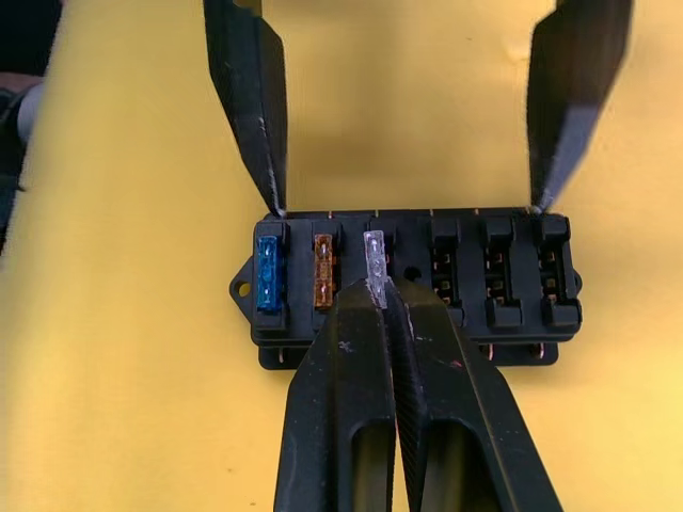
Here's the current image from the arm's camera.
The amber fuse near (323,274) is at a depth of 11.5 centimeters.
Weighing the spot at pixel (511,440) against the grey fuse near (375,254) for camera distance, the nearer is the spot at pixel (511,440).
Seen from the camera, the black fuse box near (448,283) lies at a depth of 11.9 centimeters.
Of the spot at pixel (554,373) and the blue fuse near (269,273), the camera is closer to the blue fuse near (269,273).
From the camera's viewpoint, the farther of the spot at pixel (543,170) and the spot at pixel (295,415) is the spot at pixel (543,170).
The estimated depth of the spot at pixel (128,484) from the camera is 13.0 centimeters.
The spot at pixel (298,397) sits 6.3 centimeters from the camera.
